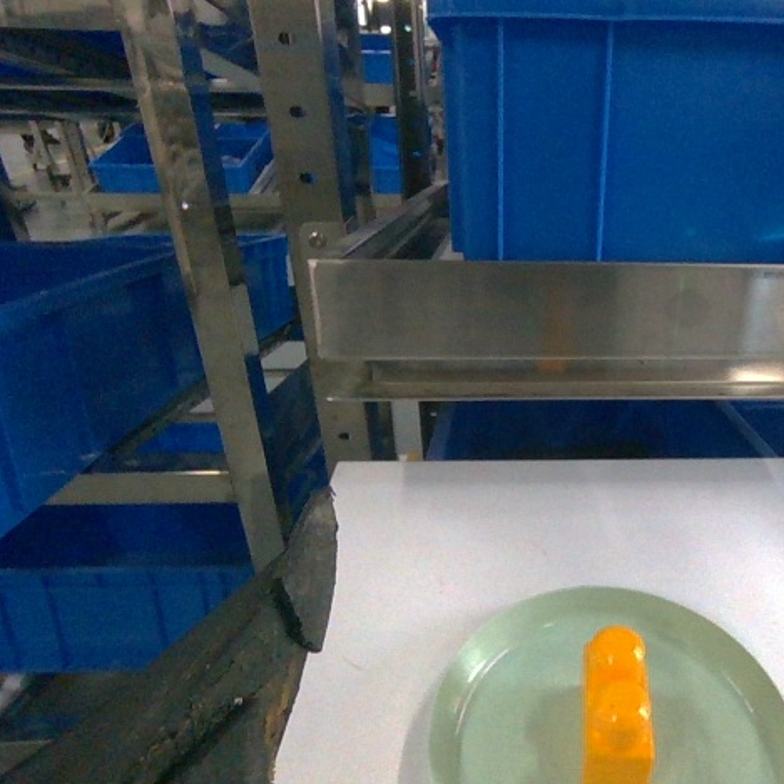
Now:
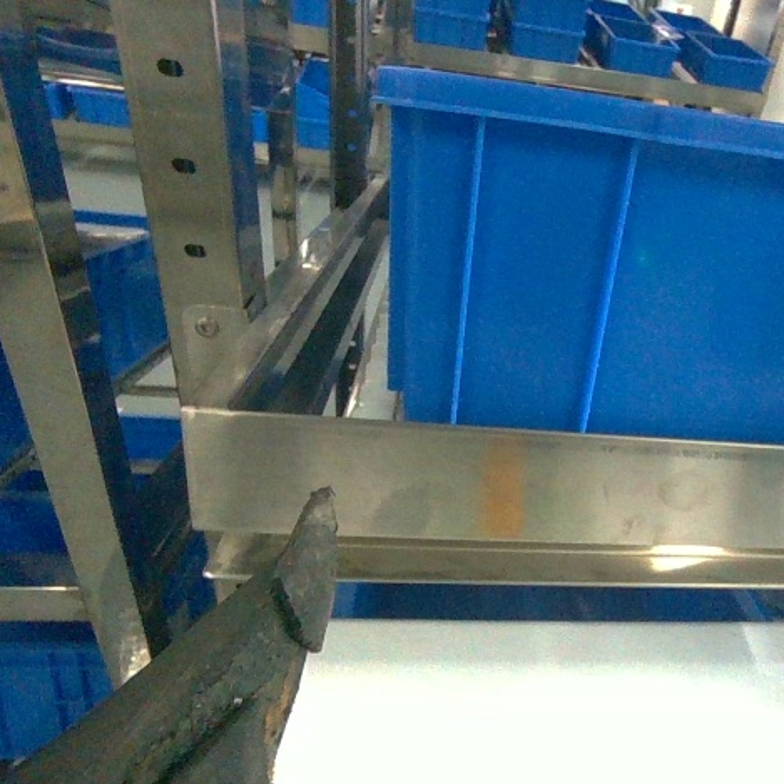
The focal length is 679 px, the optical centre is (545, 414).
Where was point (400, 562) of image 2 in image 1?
[471, 384]
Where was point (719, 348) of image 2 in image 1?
[698, 185]
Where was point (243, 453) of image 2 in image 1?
[352, 295]
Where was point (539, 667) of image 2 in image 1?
[590, 486]
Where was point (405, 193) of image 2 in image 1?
[454, 87]
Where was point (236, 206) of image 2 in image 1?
[335, 141]
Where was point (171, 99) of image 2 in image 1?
[288, 62]
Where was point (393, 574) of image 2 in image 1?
[467, 393]
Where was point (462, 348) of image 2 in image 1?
[503, 200]
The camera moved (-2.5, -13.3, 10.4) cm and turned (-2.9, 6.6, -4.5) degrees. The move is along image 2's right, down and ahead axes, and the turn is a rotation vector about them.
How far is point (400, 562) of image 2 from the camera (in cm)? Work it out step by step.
Match in image 1: (471, 384)
Lens distortion: small
Corrected for the turn = (471, 384) rotated by (2.9, -6.6, 4.5) degrees = (394, 340)
Parallax in y = 340 - 562 = -222 px
Pixels from centre = 340 - 414 = -74 px
Depth = (focal length * move down - pixels from centre * move ahead) / parallax = (679 * (-13.3) - (-74) * 10.4) / (-222) = (-9030.7 - (-769.6)) / (-222) = -8261.1 / (-222) = 37.2 cm
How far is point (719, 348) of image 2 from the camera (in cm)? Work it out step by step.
Match in image 1: (698, 185)
Lens distortion: small
Corrected for the turn = (698, 185) rotated by (2.9, -6.6, 4.5) degrees = (638, 161)
Parallax in y = 161 - 348 = -187 px
Pixels from centre = 161 - 414 = -253 px
Depth = (focal length * move down - pixels from centre * move ahead) / parallax = (679 * (-13.3) - (-253) * 10.4) / (-187) = (-9030.7 - (-2631.2)) / (-187) = -6399.5 / (-187) = 34.2 cm
